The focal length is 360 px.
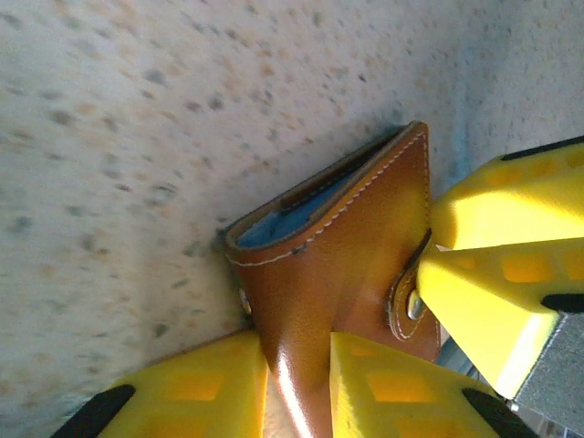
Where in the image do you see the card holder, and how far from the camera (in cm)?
(348,236), 8.6 cm

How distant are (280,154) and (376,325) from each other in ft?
0.19

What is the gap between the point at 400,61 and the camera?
0.11m

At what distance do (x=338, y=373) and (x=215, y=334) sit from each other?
0.099 feet

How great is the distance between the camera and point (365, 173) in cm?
8.9

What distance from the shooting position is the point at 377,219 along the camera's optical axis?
94mm

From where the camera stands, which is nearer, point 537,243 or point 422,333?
point 537,243

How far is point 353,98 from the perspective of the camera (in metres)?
0.10

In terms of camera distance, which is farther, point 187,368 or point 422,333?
point 422,333

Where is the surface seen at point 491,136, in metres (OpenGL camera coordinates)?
(0.097, 0.040, -0.171)

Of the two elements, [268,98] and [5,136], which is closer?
[5,136]

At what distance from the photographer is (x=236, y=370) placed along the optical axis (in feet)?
0.23

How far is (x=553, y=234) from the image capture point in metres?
0.12

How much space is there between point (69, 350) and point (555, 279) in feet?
0.34

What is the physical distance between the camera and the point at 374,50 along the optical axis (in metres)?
0.10

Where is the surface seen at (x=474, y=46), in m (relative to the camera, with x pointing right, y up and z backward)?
(0.072, 0.068, -0.139)

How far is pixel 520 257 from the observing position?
93 millimetres

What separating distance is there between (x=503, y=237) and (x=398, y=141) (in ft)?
0.20
